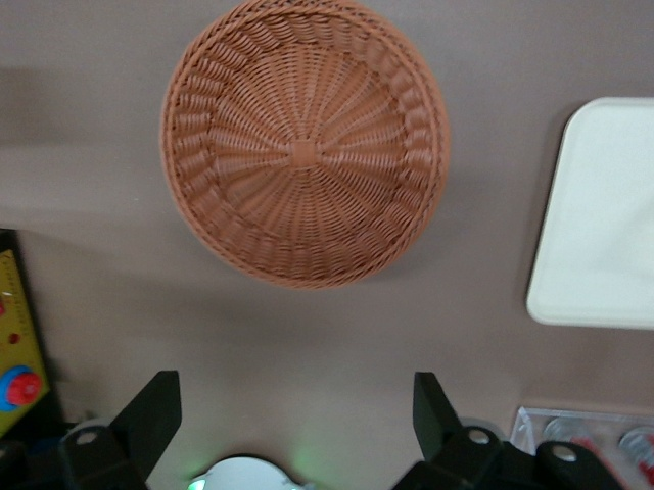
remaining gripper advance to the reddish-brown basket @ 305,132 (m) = 0.29
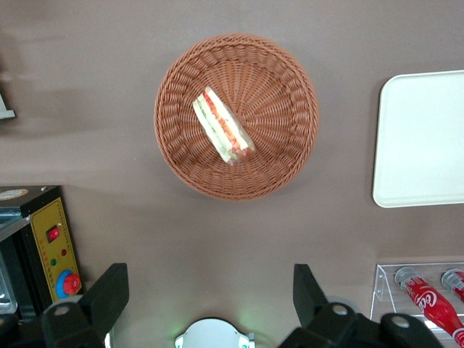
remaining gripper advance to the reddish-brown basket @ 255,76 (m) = 0.38
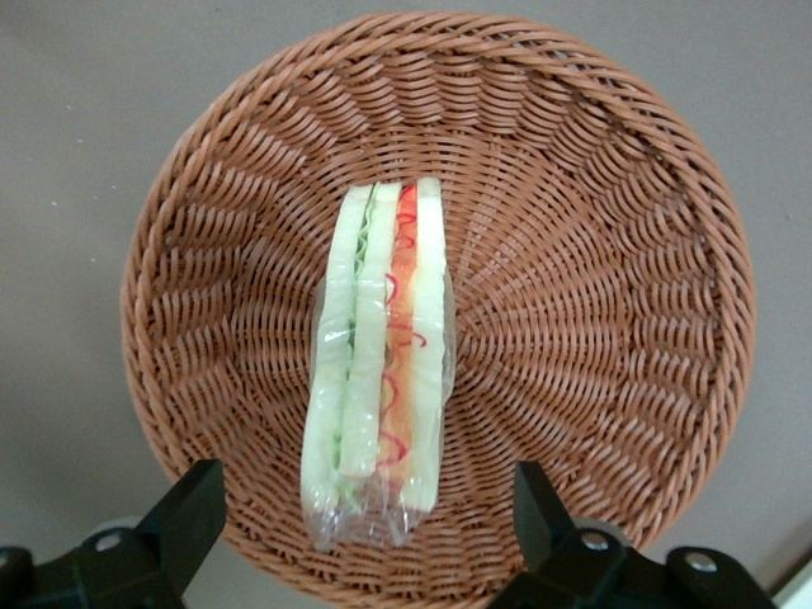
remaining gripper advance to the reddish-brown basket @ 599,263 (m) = 0.11
